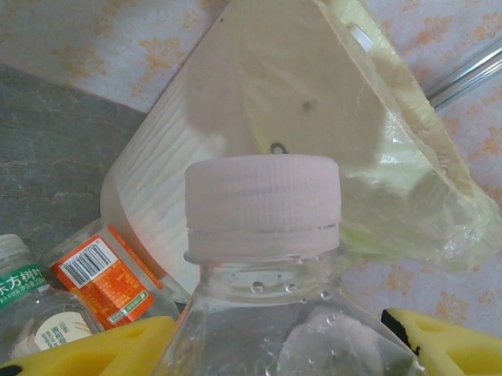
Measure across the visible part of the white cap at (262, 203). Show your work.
Actual size ≈ 2.1 cm
Edges: (261, 155), (264, 257)
Size in pixels = √((264 - 261)² + (257 - 155)²) = 102 px
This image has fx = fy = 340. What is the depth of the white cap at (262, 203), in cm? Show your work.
Distance from the camera = focal length · actual size / size in pixels = 340 · 2.1 / 102 = 7.0 cm
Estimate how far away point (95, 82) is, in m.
0.42
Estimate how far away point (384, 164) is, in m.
0.18
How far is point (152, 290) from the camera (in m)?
0.30
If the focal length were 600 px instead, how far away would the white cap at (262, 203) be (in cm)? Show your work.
Distance from the camera = focal length · actual size / size in pixels = 600 · 2.1 / 102 = 12.4 cm
